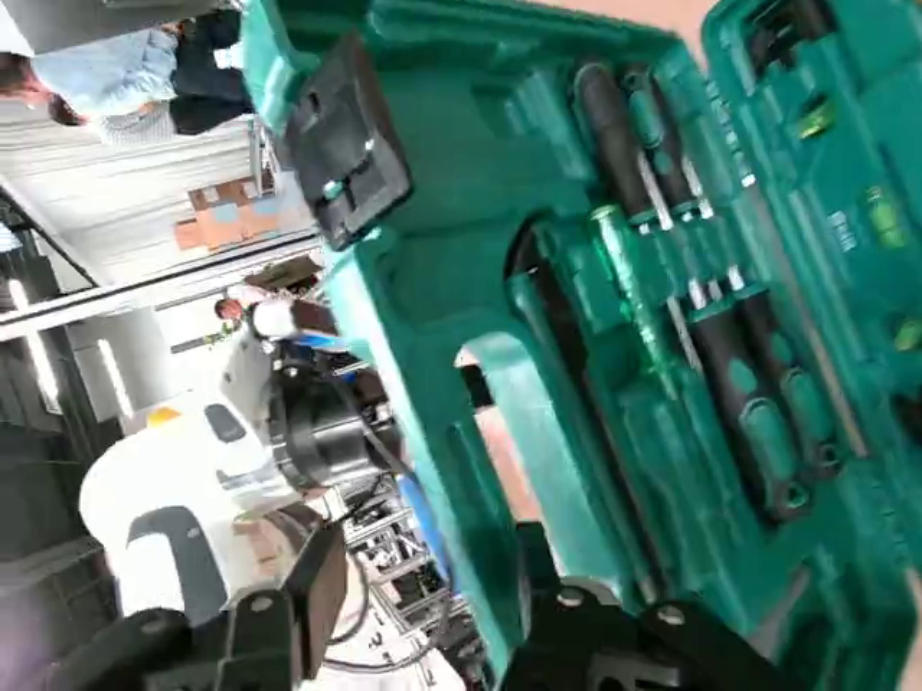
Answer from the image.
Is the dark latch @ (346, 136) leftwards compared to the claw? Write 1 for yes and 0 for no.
1

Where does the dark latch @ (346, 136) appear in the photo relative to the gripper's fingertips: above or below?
above

